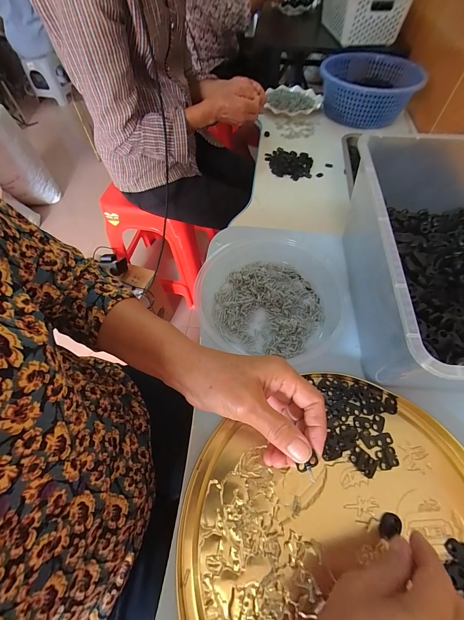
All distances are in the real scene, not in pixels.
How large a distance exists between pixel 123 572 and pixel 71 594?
0.226 ft

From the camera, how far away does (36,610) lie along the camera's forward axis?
21.3 cm

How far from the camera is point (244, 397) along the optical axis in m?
0.21

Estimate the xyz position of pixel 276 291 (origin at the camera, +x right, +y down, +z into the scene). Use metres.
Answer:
(0.061, -0.025, 0.369)

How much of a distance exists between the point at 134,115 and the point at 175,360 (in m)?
0.61

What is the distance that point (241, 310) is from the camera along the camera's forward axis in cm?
36.3

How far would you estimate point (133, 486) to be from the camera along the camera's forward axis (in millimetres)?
302

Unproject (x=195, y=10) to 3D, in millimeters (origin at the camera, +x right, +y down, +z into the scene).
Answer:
(-135, -1102, 958)

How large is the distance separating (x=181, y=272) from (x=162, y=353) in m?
0.83

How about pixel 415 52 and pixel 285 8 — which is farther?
pixel 285 8

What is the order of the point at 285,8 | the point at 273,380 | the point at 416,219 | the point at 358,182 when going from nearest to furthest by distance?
the point at 273,380, the point at 358,182, the point at 416,219, the point at 285,8

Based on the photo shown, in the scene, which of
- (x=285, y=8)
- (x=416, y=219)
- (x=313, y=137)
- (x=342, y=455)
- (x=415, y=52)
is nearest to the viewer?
(x=342, y=455)

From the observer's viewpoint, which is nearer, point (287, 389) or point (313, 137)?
point (287, 389)

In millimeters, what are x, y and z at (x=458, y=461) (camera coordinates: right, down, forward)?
(237, 158, 282)

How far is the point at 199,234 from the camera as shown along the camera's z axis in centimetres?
125.9

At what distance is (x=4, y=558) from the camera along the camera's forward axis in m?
0.18

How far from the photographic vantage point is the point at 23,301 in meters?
0.20

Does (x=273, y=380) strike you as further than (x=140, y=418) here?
No

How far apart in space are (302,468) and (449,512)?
0.18 metres

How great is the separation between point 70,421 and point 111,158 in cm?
71.3

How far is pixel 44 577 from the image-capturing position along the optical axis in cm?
21.2

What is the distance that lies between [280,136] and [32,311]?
0.77m

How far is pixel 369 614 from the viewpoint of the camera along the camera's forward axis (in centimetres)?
17.2
